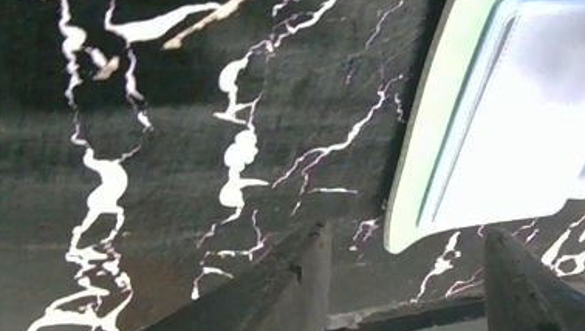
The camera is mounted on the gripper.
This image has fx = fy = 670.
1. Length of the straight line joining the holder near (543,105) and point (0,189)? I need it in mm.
147
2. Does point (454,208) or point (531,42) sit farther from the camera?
point (454,208)
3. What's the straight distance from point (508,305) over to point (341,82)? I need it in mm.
90
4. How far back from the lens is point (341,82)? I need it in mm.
176
